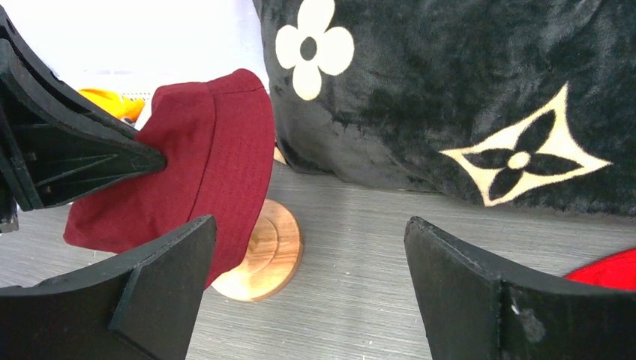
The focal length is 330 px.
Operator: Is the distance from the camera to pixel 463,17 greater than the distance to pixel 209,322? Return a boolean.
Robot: false
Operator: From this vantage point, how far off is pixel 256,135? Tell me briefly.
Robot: Close to 10.0 inches.
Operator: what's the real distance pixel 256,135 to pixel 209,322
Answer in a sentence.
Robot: I'd say 13.0 inches.
